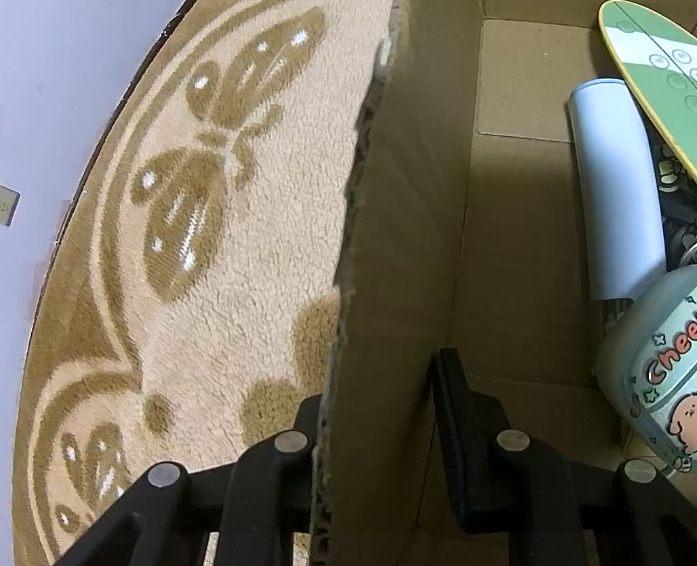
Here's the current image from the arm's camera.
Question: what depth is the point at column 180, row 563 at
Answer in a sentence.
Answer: From where the picture was taken, the point at column 180, row 563 is about 5.6 centimetres away.

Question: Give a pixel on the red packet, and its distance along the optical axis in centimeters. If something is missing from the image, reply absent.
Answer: absent

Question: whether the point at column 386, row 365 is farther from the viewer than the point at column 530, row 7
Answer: no

